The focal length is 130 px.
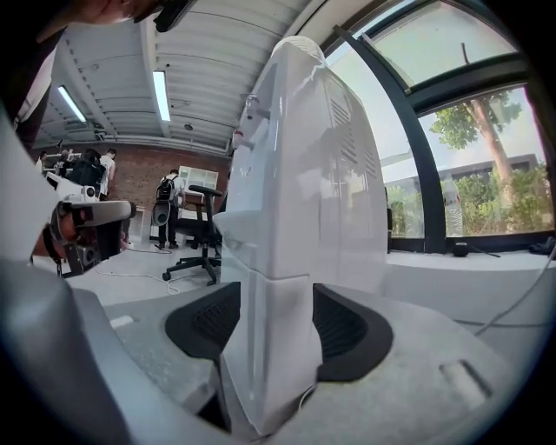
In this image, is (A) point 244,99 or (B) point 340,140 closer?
(B) point 340,140

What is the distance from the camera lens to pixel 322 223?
128 millimetres

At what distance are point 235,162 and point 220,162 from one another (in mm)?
3720

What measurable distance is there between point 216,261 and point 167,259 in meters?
0.86

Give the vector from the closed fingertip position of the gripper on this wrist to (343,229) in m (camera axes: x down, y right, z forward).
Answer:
(-0.041, 0.087, 0.039)

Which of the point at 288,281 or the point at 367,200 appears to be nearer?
the point at 288,281

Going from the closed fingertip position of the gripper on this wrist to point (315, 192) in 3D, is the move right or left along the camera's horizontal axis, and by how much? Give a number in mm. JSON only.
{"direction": "right", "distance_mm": 46}

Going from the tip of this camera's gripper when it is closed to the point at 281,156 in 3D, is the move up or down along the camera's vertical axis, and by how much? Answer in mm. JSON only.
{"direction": "up", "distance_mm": 108}

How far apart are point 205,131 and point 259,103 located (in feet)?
12.48

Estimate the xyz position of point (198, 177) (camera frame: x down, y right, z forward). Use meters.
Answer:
(-1.065, -1.988, 3.007)

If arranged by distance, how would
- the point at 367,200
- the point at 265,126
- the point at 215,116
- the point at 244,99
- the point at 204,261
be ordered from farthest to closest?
the point at 215,116 → the point at 244,99 → the point at 204,261 → the point at 265,126 → the point at 367,200

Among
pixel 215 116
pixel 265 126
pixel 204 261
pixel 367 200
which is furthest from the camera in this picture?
pixel 215 116

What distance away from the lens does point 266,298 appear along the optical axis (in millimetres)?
101

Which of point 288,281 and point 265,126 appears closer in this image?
point 288,281

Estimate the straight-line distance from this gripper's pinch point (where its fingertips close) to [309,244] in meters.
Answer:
0.05

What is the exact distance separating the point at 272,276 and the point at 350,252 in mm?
110

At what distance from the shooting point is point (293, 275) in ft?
0.35

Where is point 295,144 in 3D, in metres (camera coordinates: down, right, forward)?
(-0.073, 0.019, 0.119)

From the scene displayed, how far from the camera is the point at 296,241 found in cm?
11.1

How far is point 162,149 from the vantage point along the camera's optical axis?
2692 mm

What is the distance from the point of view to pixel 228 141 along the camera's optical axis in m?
3.21

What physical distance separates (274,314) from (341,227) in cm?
11.6

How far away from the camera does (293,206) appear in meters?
0.11

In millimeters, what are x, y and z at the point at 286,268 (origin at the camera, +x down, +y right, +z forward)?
(41, 8, 105)

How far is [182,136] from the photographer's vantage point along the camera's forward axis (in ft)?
9.36

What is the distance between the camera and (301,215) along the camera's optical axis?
0.379ft
